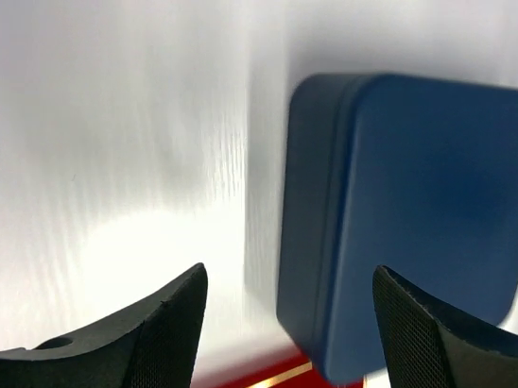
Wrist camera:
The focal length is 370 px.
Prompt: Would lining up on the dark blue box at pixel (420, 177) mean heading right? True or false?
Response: True.

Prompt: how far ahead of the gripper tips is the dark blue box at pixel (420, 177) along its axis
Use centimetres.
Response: 6.9 centimetres.

